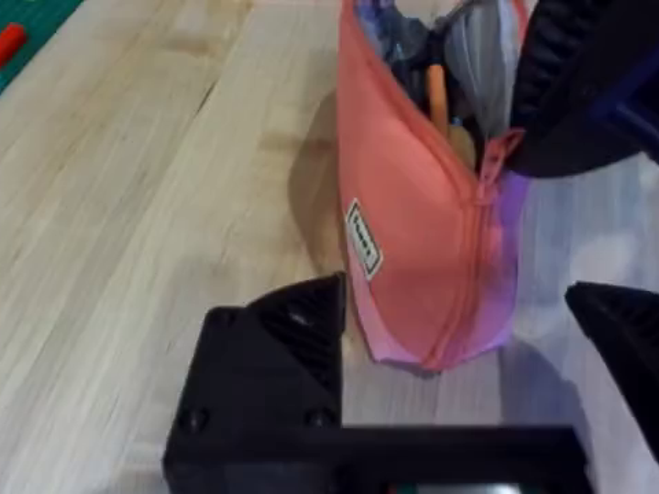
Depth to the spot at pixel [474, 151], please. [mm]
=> 282 mm
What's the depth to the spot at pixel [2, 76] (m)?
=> 0.327 m
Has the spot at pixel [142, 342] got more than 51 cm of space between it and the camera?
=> No
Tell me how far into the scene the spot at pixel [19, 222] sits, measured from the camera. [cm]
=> 28.3 cm
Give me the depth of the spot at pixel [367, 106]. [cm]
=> 21.8 cm
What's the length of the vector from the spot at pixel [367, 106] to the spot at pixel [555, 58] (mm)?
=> 82 mm
